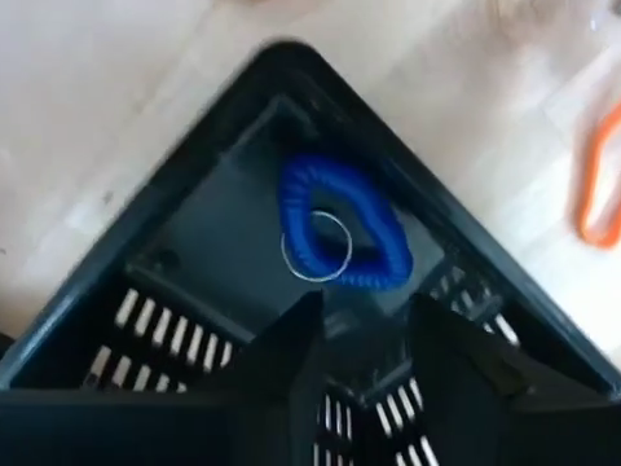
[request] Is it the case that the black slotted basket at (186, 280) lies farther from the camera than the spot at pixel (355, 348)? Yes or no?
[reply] no
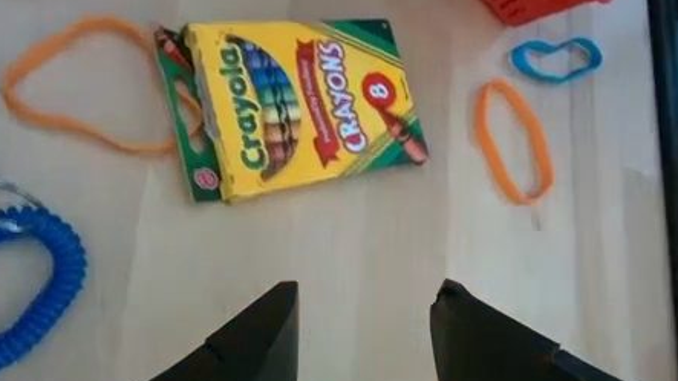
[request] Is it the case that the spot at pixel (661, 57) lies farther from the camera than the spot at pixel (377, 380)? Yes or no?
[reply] yes
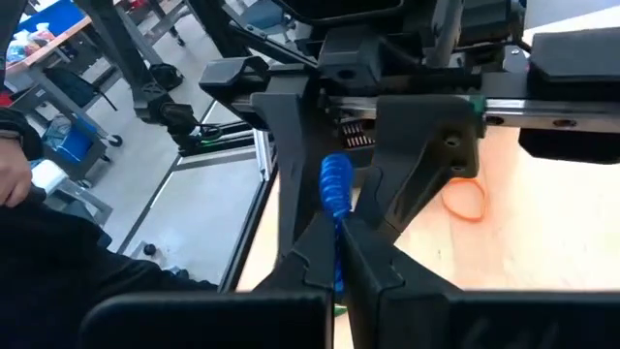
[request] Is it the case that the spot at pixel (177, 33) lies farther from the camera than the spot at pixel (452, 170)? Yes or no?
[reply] yes
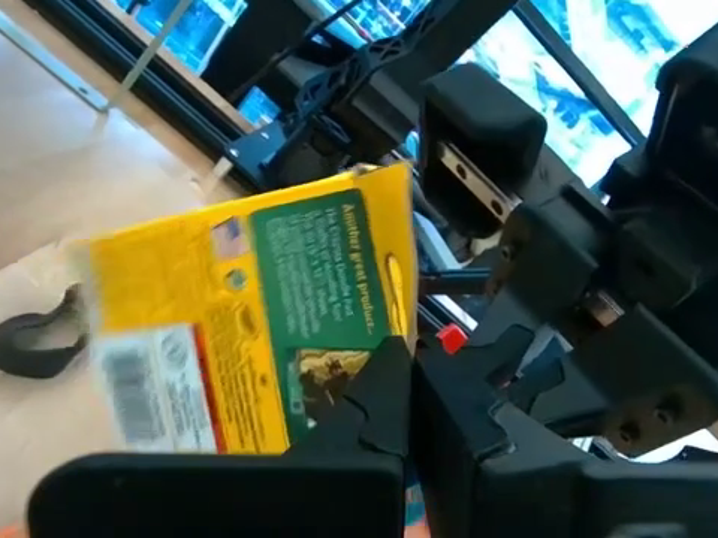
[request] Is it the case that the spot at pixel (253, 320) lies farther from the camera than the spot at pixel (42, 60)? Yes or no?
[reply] no
